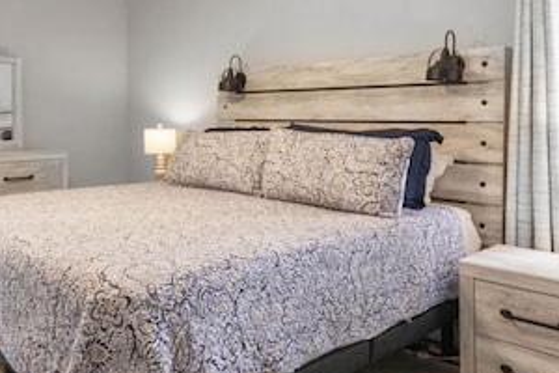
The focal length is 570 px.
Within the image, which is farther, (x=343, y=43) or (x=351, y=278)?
(x=343, y=43)

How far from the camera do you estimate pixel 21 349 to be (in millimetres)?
1921

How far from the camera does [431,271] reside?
269 centimetres

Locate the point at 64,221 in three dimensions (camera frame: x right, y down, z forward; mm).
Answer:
(-889, 140, 2290)

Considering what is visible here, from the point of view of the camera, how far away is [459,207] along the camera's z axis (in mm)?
3088

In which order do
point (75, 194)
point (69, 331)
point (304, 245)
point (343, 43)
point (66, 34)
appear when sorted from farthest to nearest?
point (66, 34) > point (343, 43) > point (75, 194) > point (304, 245) > point (69, 331)

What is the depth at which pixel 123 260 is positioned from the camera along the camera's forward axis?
174 cm

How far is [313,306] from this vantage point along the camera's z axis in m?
2.11

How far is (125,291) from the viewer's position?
1.56 metres

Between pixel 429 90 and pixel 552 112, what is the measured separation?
0.64 metres

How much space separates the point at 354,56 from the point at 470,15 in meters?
0.74

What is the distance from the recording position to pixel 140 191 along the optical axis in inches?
127

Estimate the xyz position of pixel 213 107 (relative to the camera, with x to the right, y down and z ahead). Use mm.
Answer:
(-542, -643, 4517)

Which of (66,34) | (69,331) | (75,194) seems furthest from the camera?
(66,34)

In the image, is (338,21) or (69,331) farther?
(338,21)

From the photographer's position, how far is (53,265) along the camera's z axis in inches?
69.8

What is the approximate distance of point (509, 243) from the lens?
2900 mm

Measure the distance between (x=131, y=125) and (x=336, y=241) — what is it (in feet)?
11.8

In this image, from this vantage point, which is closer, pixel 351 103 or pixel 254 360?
pixel 254 360

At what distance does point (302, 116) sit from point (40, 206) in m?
1.80

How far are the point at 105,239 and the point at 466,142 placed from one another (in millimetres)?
1937

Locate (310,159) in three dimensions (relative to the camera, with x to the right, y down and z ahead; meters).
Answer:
(0.14, -0.14, 2.88)

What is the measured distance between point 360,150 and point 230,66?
6.23ft
